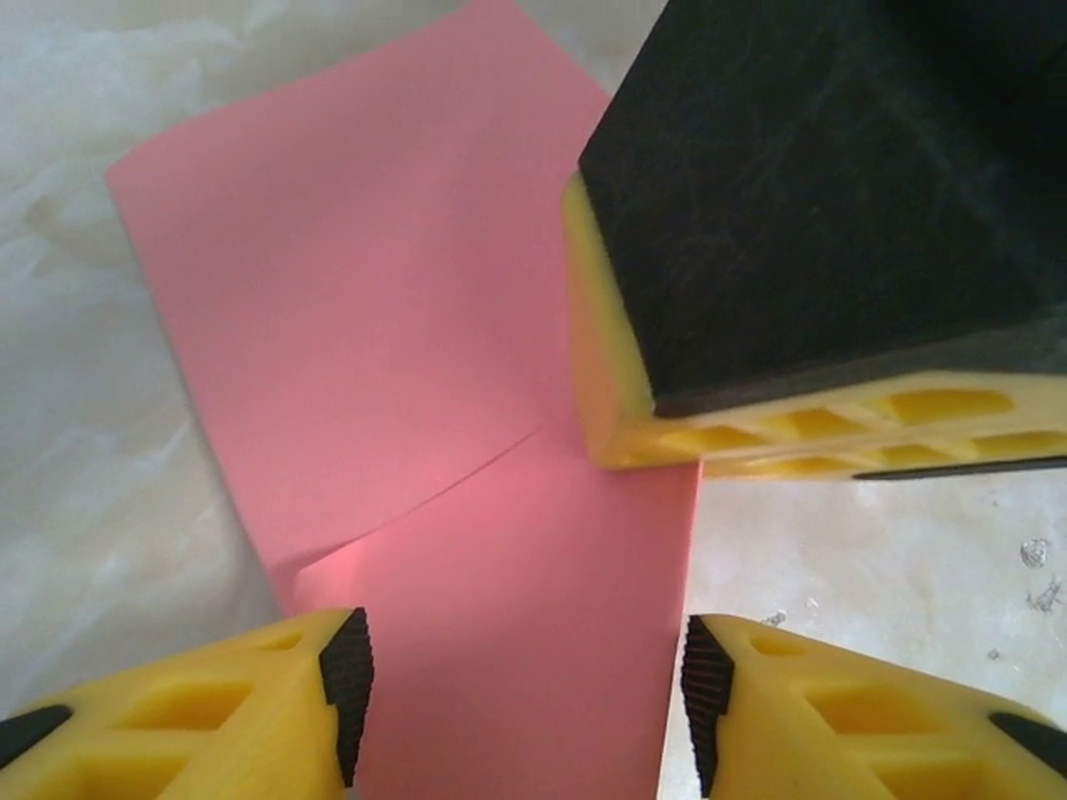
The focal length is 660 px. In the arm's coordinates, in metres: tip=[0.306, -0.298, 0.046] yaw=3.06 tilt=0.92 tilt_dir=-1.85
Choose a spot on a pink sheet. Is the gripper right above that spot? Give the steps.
Pink sheet: pixel (369, 300)
Going straight down, the gripper lands at: (503, 653)
Error right in the image: about -0.029 m
Error up in the image: about 0.072 m
Image right, in the arm's axes = (cos(yaw), sin(yaw)) = (cos(3.06), sin(3.06)) = (-0.997, 0.082)
Image up, in the arm's axes = (-sin(yaw), cos(yaw)) = (-0.082, -0.997)
Move = error right * image right + error up * image up = -0.029 * (-0.997, 0.082) + 0.072 * (-0.082, -0.997) = (0.023, -0.074) m
Target = tip + move = (0.306, -0.298) + (0.023, -0.074) = (0.329, -0.372) m
Length of the move = sqrt(0.023^2 + (-0.074)^2) = 0.077 m
Lined up (within 0.02 m)? 0.077 >= 0.02, so no
